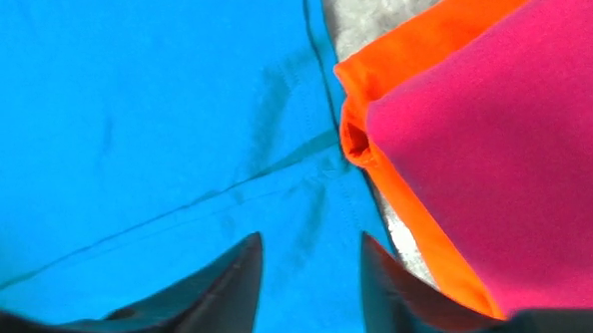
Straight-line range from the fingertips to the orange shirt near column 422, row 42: 9 centimetres.
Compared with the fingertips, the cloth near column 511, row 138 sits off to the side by 6 centimetres right.
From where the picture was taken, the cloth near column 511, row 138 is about 12 centimetres away.
